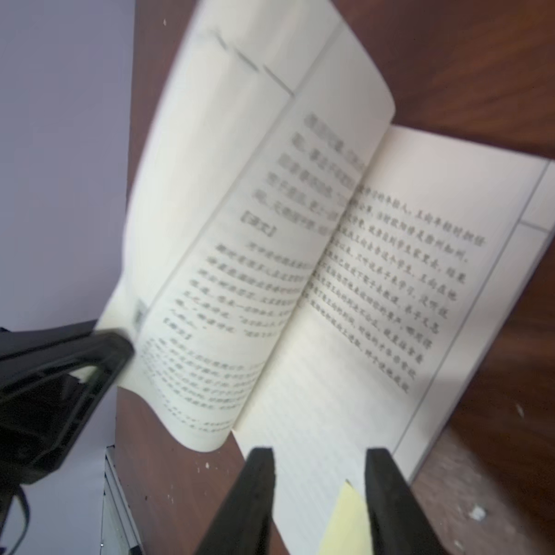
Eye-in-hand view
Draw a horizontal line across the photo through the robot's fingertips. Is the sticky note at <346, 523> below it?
Yes.
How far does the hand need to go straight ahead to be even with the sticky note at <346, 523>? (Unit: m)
That'd be 0.012 m.
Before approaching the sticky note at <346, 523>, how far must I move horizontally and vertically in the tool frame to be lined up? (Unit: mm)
The gripper should go 17 mm right and 56 mm down.
